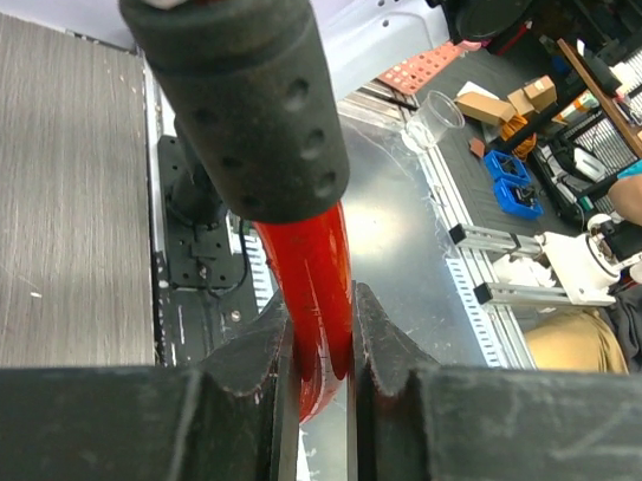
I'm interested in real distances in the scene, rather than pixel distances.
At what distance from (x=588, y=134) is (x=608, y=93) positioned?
1.012 metres

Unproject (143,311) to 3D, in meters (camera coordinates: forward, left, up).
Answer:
(0.438, 0.167, -0.067)

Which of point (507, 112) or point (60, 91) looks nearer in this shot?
point (60, 91)

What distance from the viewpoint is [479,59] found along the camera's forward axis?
391.1 cm

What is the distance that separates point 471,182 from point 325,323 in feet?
9.214

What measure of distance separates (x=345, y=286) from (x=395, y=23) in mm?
323

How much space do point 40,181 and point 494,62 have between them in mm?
4312

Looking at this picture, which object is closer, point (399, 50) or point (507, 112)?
point (399, 50)

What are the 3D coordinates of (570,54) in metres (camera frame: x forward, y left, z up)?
(2.594, -1.424, 1.060)

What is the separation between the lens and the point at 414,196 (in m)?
0.809

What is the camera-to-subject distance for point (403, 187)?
805mm

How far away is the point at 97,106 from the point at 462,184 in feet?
7.808

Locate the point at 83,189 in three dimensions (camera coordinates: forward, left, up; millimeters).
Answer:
(470, 241, 52)

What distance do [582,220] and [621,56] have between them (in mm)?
1101

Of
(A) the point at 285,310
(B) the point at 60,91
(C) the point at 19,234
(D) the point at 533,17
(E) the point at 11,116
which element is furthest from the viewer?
(D) the point at 533,17

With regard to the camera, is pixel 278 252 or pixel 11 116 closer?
pixel 278 252

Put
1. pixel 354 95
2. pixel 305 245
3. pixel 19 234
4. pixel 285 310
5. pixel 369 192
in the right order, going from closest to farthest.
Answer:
pixel 305 245 → pixel 285 310 → pixel 19 234 → pixel 369 192 → pixel 354 95

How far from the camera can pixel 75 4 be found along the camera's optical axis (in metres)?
0.606

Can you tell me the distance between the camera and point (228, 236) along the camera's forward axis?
52.9cm

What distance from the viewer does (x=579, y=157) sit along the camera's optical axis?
3288mm

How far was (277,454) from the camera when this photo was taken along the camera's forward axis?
0.068 metres

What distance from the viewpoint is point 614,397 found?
3.4 cm

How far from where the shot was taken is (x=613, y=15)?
3.905m
